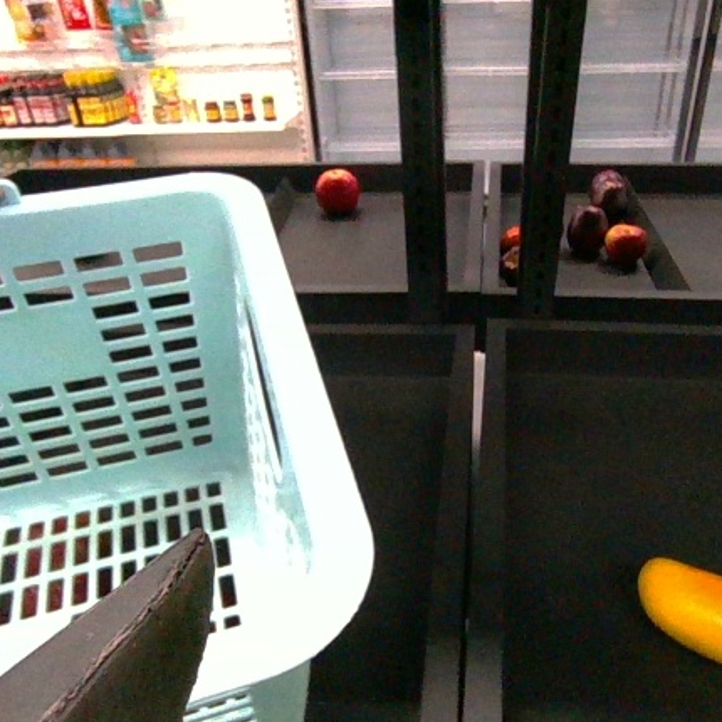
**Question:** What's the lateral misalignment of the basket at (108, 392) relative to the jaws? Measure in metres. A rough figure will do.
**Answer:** Left 0.20 metres.

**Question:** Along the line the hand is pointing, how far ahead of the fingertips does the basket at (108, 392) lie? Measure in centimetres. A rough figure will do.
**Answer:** 27 centimetres.

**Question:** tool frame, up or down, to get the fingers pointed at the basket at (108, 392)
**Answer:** Down.

